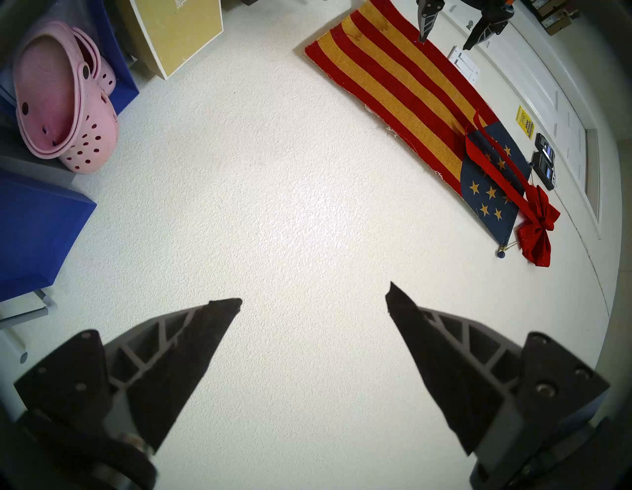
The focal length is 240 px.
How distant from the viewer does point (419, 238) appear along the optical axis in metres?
0.537

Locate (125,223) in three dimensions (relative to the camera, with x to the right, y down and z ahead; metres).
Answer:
(-0.327, -0.030, 0.384)

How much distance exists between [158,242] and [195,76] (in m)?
0.331

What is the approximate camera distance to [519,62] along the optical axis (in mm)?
684

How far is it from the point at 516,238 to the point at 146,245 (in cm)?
92.5

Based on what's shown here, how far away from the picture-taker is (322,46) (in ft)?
1.588

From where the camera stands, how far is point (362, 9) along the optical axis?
1.694ft

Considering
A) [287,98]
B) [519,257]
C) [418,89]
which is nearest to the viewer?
[287,98]

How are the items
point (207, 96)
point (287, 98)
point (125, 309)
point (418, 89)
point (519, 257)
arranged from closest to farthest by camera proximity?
point (125, 309), point (207, 96), point (287, 98), point (418, 89), point (519, 257)

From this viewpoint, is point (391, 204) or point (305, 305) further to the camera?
point (391, 204)

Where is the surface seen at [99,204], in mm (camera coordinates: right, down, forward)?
(-377, -64, 372)

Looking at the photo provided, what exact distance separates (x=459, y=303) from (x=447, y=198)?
0.260m

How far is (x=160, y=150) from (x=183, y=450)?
22.61 inches

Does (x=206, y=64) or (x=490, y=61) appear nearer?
(x=206, y=64)

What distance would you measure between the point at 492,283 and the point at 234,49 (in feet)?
2.771

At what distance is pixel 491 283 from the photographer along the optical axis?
59.5 centimetres

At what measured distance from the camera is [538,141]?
0.689 meters

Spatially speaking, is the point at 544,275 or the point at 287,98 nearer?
the point at 287,98

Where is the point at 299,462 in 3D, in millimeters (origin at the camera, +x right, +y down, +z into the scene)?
(-28, 468, 436)

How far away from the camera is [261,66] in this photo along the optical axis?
0.464 metres

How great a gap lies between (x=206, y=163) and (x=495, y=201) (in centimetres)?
72.1

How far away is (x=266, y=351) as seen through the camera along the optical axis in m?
0.436

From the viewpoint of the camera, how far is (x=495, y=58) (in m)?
0.645
